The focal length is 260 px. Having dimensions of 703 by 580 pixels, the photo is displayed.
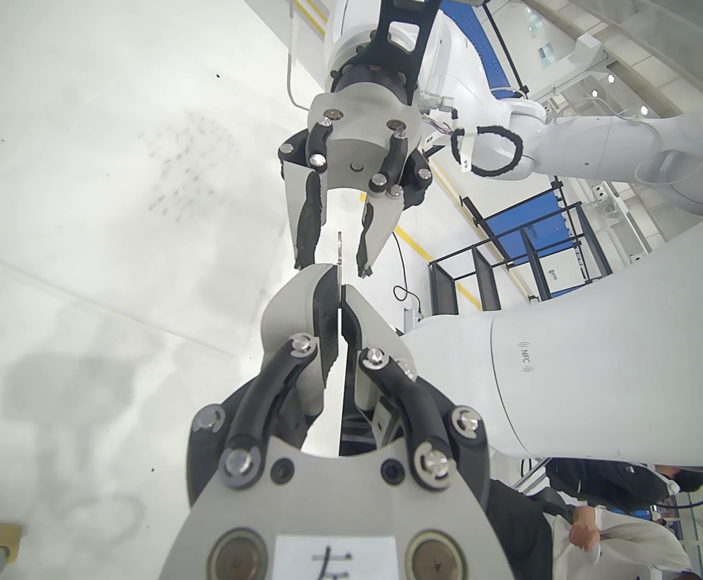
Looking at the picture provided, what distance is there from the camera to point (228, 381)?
231 millimetres

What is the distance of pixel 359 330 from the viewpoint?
9.8 centimetres

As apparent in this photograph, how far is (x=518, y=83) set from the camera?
2.53 m

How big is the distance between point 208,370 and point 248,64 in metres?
0.43

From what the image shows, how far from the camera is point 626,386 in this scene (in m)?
0.25

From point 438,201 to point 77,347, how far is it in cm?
371.3

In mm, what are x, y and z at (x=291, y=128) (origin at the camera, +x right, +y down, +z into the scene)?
(-78, -251, 399)

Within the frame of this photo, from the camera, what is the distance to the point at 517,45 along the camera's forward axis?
3389 millimetres

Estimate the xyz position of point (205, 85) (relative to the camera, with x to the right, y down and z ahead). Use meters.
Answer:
(-0.162, -0.244, 0.297)

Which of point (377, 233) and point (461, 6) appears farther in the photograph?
point (461, 6)

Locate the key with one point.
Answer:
[340, 254]

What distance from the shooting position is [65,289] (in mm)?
165

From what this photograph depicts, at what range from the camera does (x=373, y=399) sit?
3.32 inches

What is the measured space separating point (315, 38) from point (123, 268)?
3189mm

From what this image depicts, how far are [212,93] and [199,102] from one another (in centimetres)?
3.0

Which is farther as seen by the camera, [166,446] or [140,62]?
[140,62]

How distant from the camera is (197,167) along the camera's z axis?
0.856 feet

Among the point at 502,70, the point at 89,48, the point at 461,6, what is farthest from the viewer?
the point at 502,70
